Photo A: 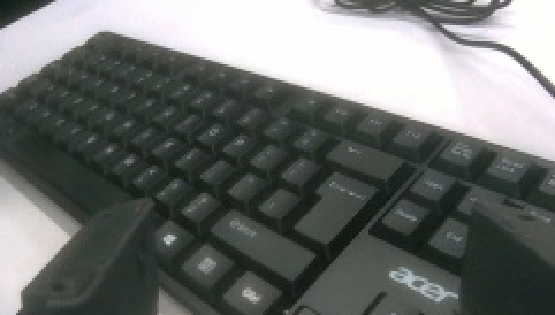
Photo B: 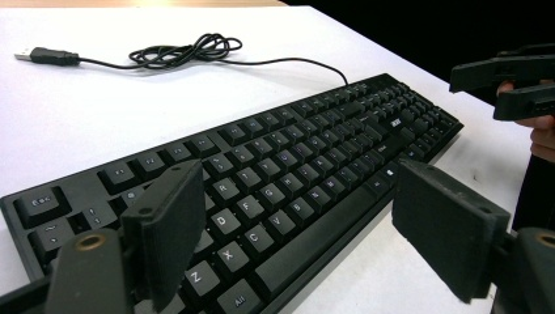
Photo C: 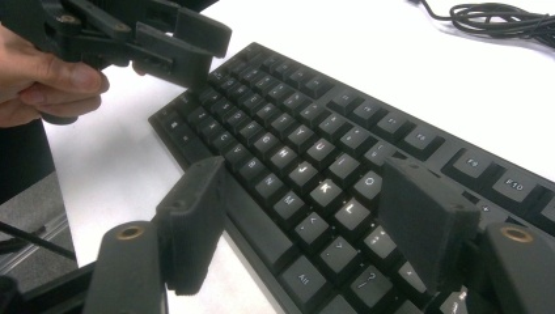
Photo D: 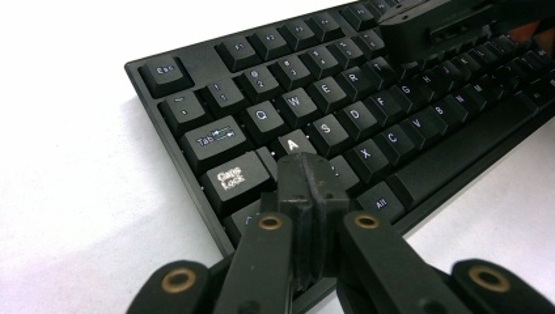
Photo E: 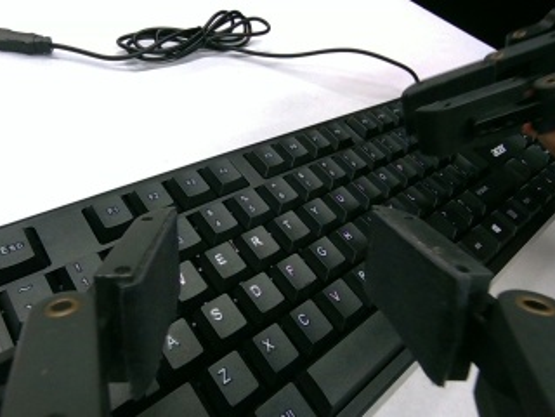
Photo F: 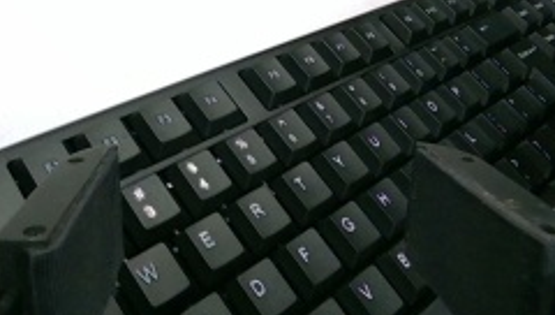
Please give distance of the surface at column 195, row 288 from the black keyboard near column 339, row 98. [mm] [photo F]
That's roughly 94 millimeters.
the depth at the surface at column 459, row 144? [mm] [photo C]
The depth is 151 millimeters.
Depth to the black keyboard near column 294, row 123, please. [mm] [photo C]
Looks like 194 millimeters.
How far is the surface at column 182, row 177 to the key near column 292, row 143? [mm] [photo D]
My estimate is 47 millimeters.
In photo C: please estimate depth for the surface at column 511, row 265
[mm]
I'd say 54 millimeters.
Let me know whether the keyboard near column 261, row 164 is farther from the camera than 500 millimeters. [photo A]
No
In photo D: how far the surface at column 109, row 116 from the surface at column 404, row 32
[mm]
Close to 146 millimeters.
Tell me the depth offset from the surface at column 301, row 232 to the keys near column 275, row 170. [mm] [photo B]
The keys near column 275, row 170 is 27 millimeters farther back.
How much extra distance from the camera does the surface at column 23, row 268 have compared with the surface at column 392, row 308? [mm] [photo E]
That's about 32 millimeters.
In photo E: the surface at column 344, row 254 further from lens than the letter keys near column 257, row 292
Yes
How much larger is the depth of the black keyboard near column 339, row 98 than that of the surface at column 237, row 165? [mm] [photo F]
Approximately 36 millimeters.
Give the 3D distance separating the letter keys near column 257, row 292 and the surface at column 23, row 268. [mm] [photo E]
Roughly 85 millimeters in a straight line.
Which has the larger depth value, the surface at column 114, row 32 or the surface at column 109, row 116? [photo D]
The surface at column 114, row 32, it's more distant.
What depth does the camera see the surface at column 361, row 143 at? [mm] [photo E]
I'd say 242 millimeters.
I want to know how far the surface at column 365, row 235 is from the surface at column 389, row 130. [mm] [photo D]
I get 89 millimeters.
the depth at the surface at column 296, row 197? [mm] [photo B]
198 millimeters or so.
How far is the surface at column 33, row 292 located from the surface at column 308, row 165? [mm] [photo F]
~113 millimeters
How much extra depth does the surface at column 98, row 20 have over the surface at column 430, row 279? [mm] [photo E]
Around 209 millimeters, I think.
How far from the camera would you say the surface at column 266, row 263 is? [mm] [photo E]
159 millimeters or so.
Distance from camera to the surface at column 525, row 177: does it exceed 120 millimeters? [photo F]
Yes
